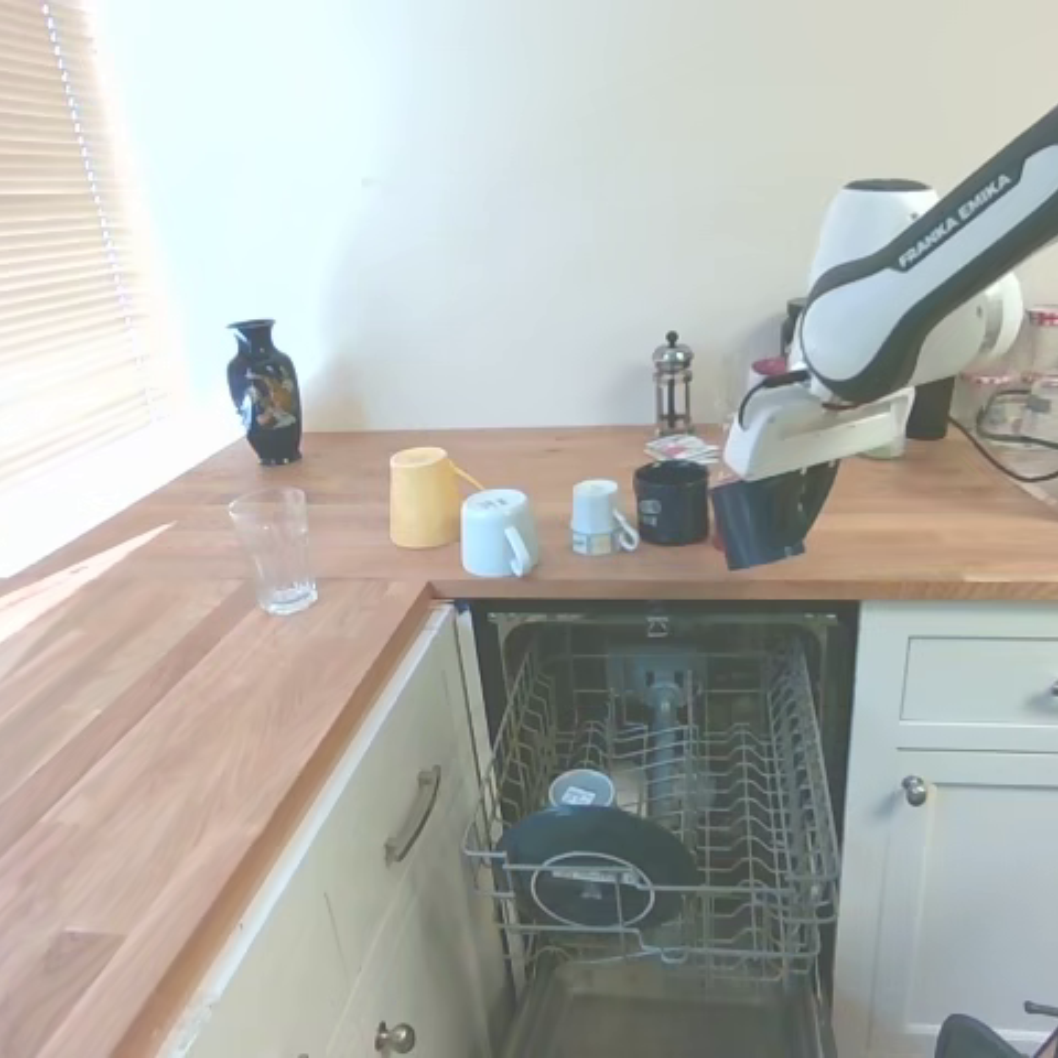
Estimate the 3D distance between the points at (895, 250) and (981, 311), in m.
0.102
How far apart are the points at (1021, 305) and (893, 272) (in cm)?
14.3
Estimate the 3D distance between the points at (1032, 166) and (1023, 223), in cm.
3.1
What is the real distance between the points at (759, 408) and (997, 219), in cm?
26.5
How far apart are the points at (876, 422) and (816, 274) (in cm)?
17.4
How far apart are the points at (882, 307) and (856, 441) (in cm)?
26.0
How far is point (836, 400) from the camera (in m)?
0.768
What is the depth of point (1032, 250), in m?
0.531
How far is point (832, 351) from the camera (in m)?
0.628
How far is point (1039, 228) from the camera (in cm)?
51.5
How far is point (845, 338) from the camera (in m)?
0.617
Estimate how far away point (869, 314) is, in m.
0.602
